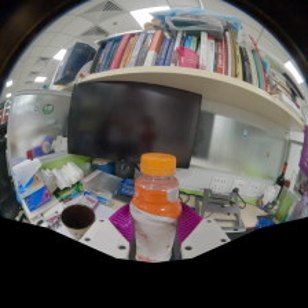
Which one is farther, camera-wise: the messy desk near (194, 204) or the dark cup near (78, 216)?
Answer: the messy desk
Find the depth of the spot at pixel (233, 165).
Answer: around 51.2 cm
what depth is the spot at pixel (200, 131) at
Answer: around 52.9 cm
